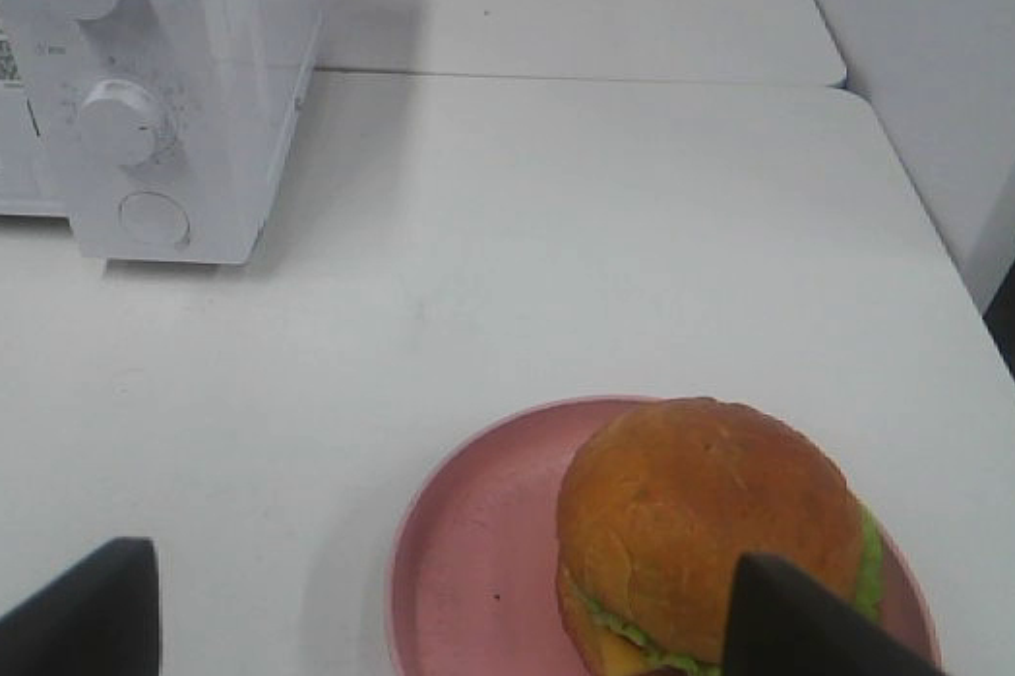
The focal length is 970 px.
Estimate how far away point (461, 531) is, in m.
0.413
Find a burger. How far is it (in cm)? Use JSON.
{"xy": [709, 539], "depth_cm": 30.6}
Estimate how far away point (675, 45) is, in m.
0.731
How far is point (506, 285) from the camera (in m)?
0.540
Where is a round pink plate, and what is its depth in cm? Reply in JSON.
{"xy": [473, 651], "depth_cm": 37.9}
